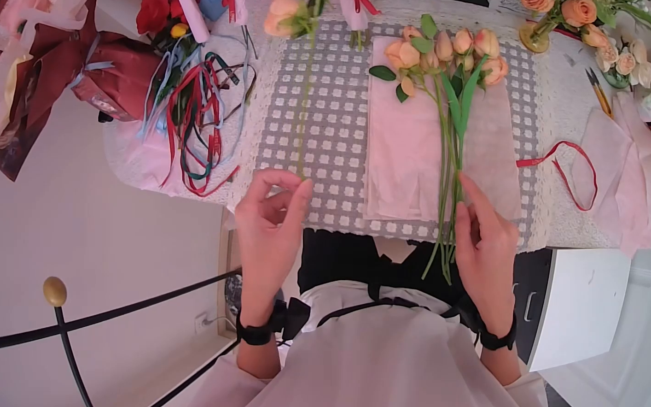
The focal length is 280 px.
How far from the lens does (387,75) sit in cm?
35.3

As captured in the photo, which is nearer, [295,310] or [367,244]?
[295,310]

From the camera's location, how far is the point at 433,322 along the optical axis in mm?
478

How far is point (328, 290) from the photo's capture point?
0.625m

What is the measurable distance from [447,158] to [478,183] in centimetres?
5.3

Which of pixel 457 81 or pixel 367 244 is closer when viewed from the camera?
pixel 457 81

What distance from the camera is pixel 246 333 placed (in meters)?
0.317

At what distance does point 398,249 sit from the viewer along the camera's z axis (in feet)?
2.542

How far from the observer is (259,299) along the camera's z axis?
29.5cm

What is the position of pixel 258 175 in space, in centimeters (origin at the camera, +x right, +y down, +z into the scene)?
(-7.0, -2.8, 28.9)

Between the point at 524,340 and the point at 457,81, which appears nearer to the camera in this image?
the point at 457,81

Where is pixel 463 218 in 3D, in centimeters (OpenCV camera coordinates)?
(16.1, 2.0, 30.4)

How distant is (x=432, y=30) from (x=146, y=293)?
218.4 cm

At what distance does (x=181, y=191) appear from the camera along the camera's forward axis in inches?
16.98

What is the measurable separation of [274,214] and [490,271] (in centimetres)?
24.9

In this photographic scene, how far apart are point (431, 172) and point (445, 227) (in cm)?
7.4

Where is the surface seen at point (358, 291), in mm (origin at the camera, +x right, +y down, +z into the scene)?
(69, 194, 601)

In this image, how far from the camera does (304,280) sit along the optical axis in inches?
28.76

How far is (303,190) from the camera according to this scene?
0.971ft

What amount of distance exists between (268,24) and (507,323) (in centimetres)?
45.0

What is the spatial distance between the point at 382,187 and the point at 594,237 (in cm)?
37.0
